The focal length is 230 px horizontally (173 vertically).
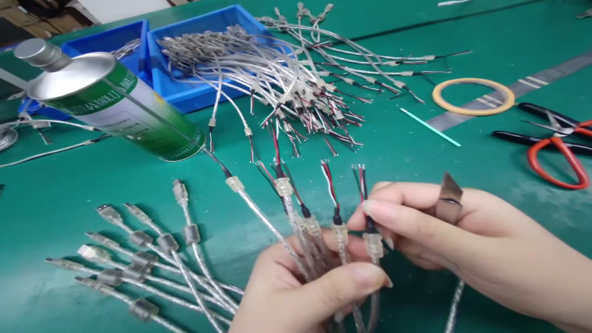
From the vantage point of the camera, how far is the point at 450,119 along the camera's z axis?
316 mm

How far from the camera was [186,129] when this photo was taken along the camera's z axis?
29.9 cm

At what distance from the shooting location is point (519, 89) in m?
0.329

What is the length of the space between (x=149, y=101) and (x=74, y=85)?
0.217 ft

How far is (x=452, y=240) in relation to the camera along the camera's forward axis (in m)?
0.130

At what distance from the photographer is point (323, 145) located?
0.314m

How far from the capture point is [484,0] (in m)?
0.443

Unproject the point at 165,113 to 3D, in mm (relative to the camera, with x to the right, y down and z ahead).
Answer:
(-157, -84, 251)

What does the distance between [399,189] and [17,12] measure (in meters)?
3.272

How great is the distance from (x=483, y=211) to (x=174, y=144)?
1.031 ft

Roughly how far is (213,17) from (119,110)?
0.485 m

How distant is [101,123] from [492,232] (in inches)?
12.71

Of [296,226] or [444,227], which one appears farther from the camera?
[296,226]

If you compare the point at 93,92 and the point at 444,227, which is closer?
the point at 444,227

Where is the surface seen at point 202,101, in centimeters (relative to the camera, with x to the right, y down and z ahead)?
(-16.1, -14.8, 36.0)

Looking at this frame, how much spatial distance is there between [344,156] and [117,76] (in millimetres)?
275

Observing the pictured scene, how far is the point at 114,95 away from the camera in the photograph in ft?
0.611

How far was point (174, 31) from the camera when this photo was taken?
1.532 ft

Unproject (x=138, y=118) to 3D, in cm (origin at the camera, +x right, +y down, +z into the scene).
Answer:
(-17.0, -6.7, 22.3)

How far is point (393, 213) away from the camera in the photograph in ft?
0.468
